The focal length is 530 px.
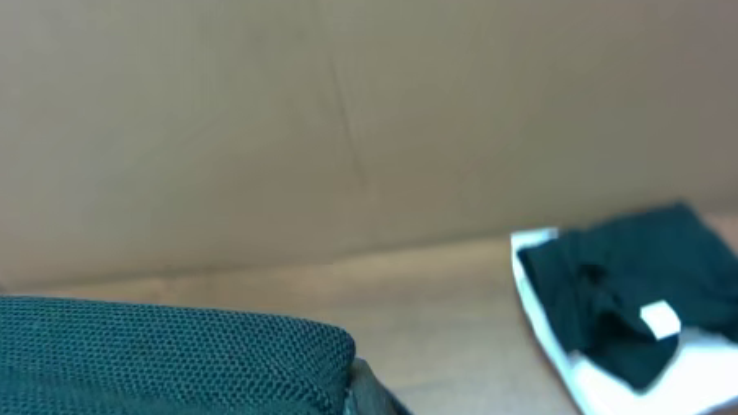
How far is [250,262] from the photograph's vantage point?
3.170 feet

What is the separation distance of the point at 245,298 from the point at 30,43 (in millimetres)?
513

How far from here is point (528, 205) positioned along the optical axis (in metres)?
0.862

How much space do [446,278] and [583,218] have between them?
243mm

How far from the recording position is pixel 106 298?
0.990 metres

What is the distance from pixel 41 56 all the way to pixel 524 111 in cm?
65.4

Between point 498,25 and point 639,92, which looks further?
point 639,92

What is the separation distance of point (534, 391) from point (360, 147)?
398mm

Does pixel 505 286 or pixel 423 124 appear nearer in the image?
pixel 423 124

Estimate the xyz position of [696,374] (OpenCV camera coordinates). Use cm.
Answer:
(34.5, 17.7, 59.1)

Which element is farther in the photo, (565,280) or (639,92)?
(639,92)

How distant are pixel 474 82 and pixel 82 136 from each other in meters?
0.574

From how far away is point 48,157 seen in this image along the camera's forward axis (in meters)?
0.791

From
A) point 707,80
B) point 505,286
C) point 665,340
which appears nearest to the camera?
point 665,340

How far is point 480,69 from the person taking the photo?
2.256 feet

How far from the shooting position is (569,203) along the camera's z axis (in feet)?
2.817

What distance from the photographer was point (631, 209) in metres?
0.870

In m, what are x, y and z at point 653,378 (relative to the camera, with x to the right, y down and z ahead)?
(0.302, 0.182, 0.592)

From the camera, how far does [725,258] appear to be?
25.35 inches

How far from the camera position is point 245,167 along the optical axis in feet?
2.639

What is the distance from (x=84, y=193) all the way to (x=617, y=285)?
31.51 inches

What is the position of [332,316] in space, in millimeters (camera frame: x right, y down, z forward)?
(-60, 173, 849)

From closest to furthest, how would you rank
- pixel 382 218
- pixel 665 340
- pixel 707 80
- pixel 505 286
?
pixel 665 340
pixel 707 80
pixel 505 286
pixel 382 218
